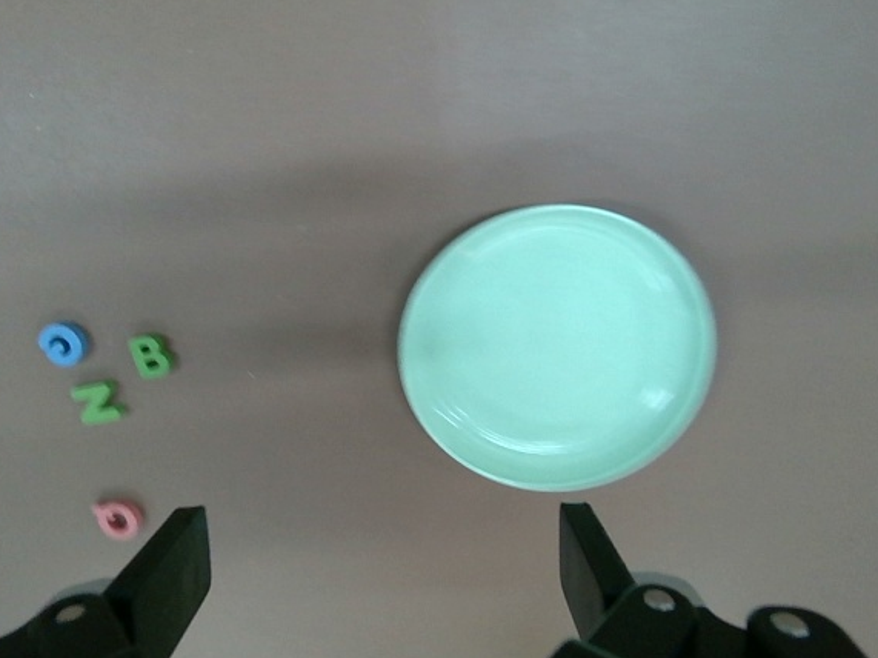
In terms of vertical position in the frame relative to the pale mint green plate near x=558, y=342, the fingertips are further down.
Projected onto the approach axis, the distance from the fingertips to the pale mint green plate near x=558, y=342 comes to 24.0 cm.
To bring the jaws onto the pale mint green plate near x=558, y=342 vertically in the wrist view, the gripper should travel 0.2 cm up.
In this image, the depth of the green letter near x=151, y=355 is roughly 42.6 cm.
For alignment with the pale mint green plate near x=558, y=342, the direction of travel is right.
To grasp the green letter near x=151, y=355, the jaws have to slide left.
